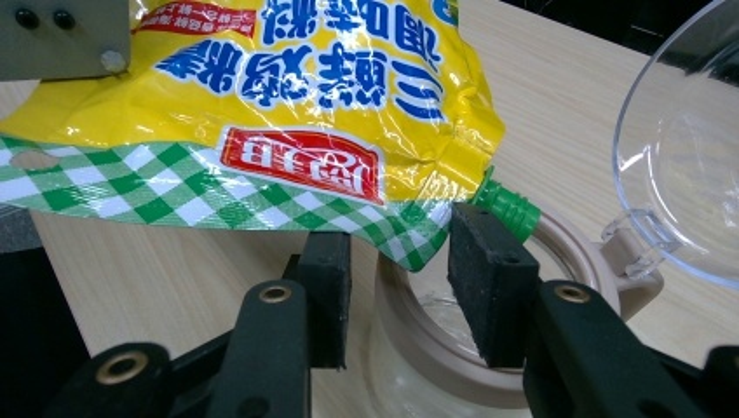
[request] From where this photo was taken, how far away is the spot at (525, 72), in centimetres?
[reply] 40.9
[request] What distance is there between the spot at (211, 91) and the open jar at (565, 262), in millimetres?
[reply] 129
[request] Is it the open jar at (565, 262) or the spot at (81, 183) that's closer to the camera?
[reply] spot at (81, 183)
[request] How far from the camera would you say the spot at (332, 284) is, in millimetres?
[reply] 72
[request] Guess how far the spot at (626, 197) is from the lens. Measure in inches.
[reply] 5.0
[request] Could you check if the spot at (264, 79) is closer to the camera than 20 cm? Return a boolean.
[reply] True
